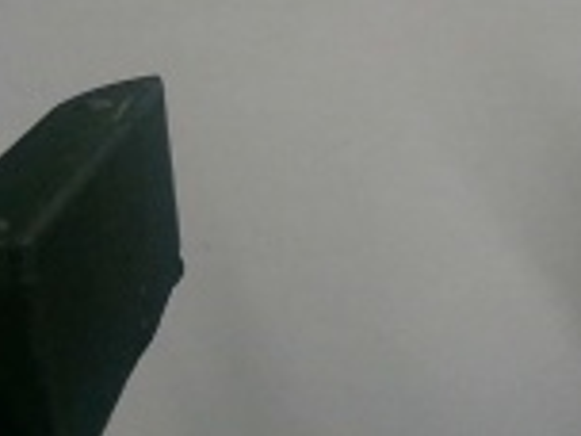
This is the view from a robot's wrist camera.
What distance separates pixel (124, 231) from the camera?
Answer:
It's roughly 0.090 meters from the lens.
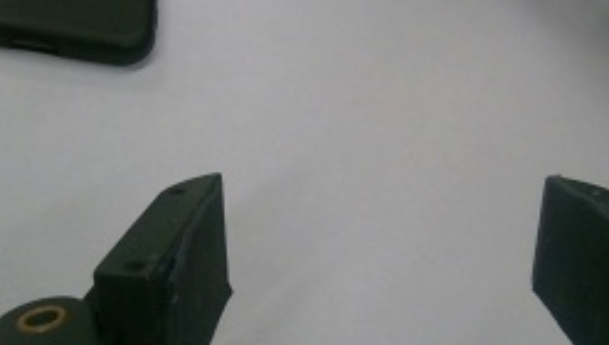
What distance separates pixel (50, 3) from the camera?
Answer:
It's roughly 0.190 meters from the lens.
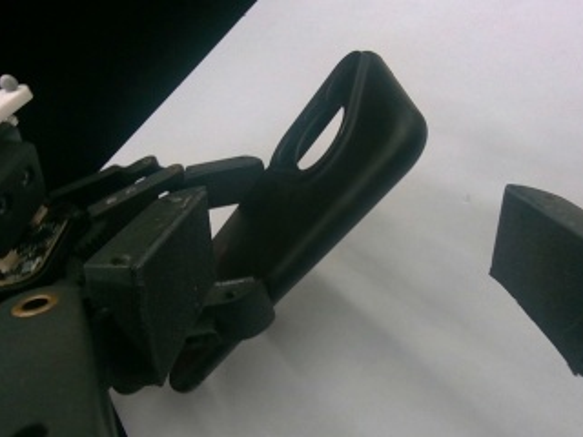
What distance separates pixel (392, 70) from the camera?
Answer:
It's roughly 0.317 meters from the lens.
